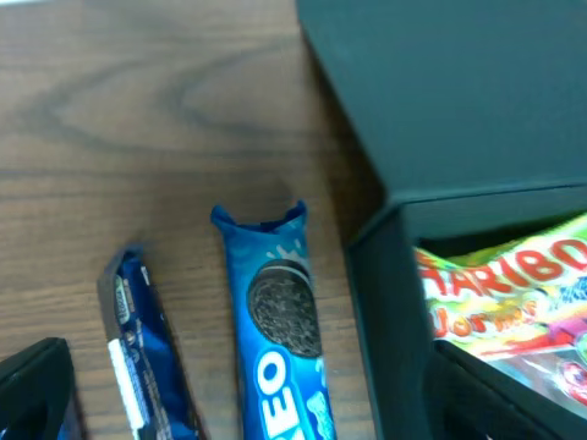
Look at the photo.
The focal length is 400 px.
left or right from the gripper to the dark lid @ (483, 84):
right
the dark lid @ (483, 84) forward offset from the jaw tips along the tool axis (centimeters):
14.5
